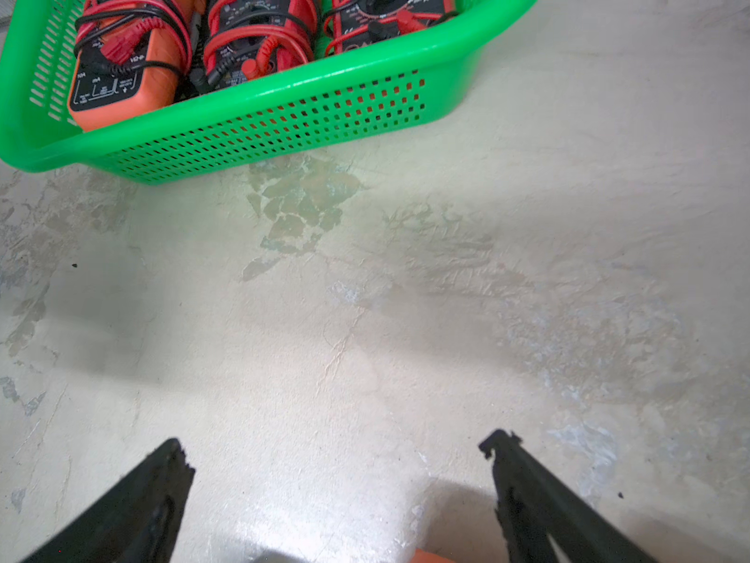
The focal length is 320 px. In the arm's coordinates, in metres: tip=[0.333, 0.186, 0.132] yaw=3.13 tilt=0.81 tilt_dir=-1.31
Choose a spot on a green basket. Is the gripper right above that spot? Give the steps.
Green basket: pixel (388, 87)
Going straight down, the gripper lands at: (388, 422)
Error right in the image ≈ 0.016 m
Error up in the image ≈ 0.179 m
Image right, in the arm's axes = (cos(yaw), sin(yaw)) = (cos(3.13), sin(3.13)) = (-1.000, 0.012)
Image up, in the arm's axes = (-sin(yaw), cos(yaw)) = (-0.012, -1.000)
Move = error right · image right + error up · image up = 0.016 · (-1.000, 0.012) + 0.179 · (-0.012, -1.000) = (-0.018, -0.179) m
Target = tip + move = (0.333, 0.186) + (-0.018, -0.179) = (0.315, 0.007) m
Distance to move = √((-0.018)² + (-0.179)²) = 0.180 m
Lined up (within 0.02 m)? 0.180 ≥ 0.02, so no
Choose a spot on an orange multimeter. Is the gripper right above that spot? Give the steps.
Orange multimeter: pixel (135, 45)
Going straight down, the gripper lands at: (388, 422)
Error right in the image ≈ -0.166 m
Error up in the image ≈ 0.244 m
Image right, in the arm's axes = (cos(yaw), sin(yaw)) = (cos(3.13), sin(3.13)) = (-1.000, 0.012)
Image up, in the arm's axes = (-sin(yaw), cos(yaw)) = (-0.012, -1.000)
Move = error right · image right + error up · image up = -0.166 · (-1.000, 0.012) + 0.244 · (-0.012, -1.000) = (0.163, -0.246) m
Target = tip + move = (0.333, 0.186) + (0.163, -0.246) = (0.496, -0.060) m
Distance to move = √(0.163² + (-0.246)²) = 0.295 m
Lined up (within 0.02 m)? 0.295 ≥ 0.02, so no
